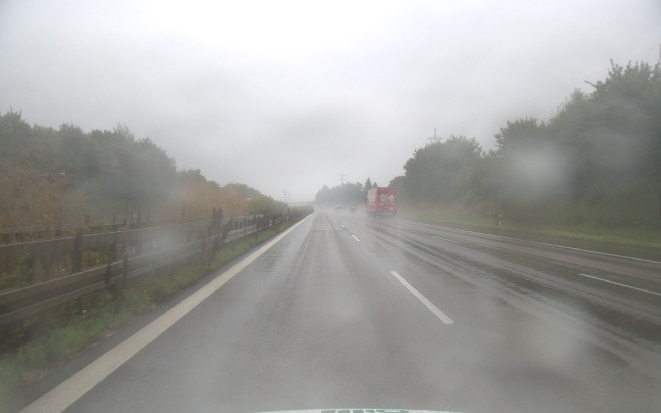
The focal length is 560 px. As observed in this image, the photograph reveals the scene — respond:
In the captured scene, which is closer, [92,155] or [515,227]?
[515,227]

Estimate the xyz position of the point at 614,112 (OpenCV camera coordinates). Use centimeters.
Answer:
(1937, -601, 3866)

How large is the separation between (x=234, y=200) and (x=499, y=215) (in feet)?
86.7

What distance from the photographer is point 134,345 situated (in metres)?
6.00

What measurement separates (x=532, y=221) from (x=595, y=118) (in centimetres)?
895

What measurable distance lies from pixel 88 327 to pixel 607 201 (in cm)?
3598

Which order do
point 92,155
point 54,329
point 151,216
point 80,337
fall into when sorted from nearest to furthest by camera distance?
1. point 80,337
2. point 54,329
3. point 151,216
4. point 92,155

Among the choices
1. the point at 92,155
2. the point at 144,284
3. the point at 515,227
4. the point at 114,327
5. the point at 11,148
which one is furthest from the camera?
the point at 92,155

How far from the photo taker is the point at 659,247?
22.9 metres

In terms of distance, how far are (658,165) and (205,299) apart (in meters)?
33.2

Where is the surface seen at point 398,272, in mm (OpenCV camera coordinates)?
(1466, 1535, 12981)

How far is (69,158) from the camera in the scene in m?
68.1

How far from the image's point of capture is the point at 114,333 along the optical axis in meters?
6.84

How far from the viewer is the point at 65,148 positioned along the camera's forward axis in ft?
224

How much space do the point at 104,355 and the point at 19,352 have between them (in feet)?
2.83

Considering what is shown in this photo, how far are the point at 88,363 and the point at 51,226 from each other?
371 centimetres

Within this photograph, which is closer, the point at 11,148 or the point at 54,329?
the point at 54,329

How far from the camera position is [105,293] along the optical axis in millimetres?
8187

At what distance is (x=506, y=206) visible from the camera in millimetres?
53794

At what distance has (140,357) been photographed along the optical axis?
5.64 metres

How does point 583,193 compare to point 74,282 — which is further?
point 583,193

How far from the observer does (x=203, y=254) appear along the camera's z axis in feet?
45.3

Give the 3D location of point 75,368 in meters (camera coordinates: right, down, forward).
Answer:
(-2.49, 1.51, 5.32)
